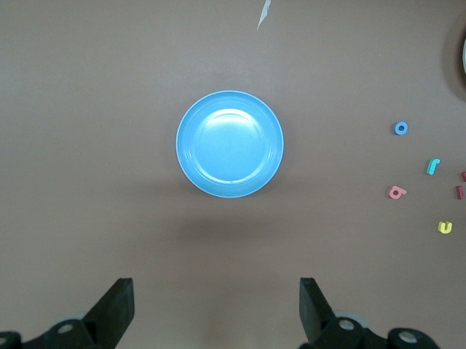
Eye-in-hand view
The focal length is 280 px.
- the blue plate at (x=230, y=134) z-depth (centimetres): 53.6
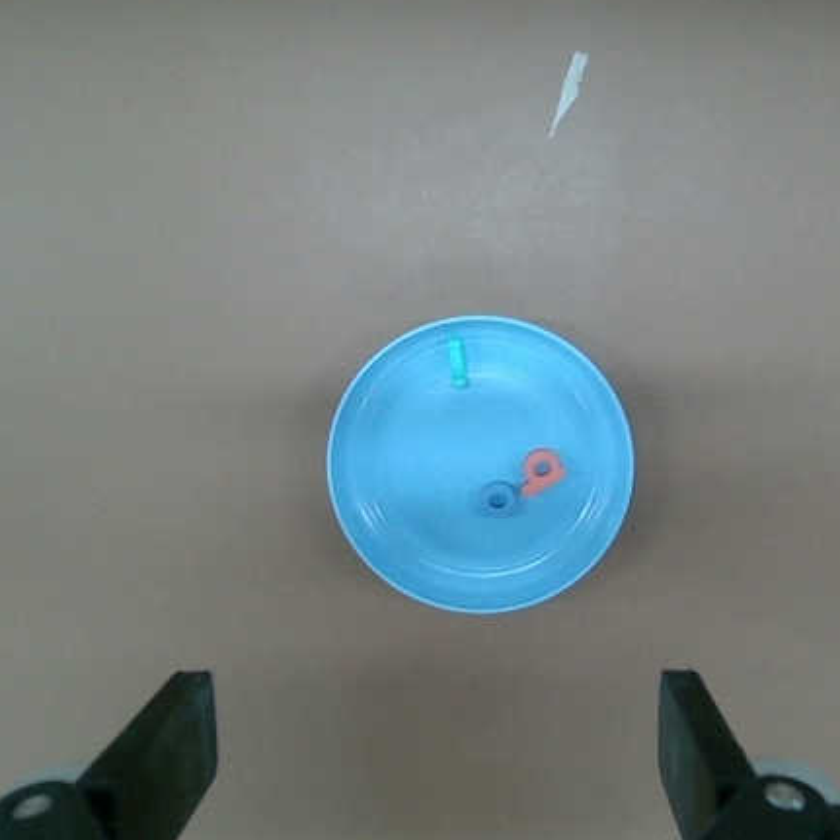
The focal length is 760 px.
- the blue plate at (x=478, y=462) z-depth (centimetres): 50.7
